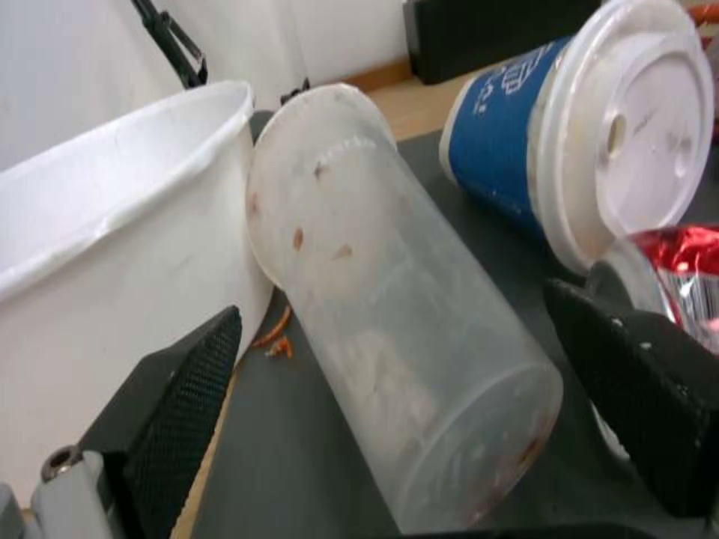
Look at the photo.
For this image, determine the depth of the point at (x=325, y=355). Use mm. Answer in JSON.
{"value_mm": 129}

Check which of the point at (x=505, y=104) and the point at (x=706, y=384) is farther from the camera. Answer in JSON.
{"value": "point at (x=505, y=104)"}

Distance from camera to the point at (x=103, y=82) minus distance to the point at (x=98, y=149): what is it? Use mm. Answer in JSON.
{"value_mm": 288}

camera to the point at (x=202, y=179) distance pls
Use mm. Answer in JSON.
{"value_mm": 156}

how far apart the point at (x=325, y=355) and the point at (x=151, y=391)
Use mm. Answer in JSON.
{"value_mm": 60}

The point at (x=151, y=391) is how far from the camera? Use mm. Answer in JSON.
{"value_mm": 80}

Judging from the image, how far is the point at (x=202, y=179) from the point at (x=706, y=384)? Use mm. Answer in JSON.
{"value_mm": 166}

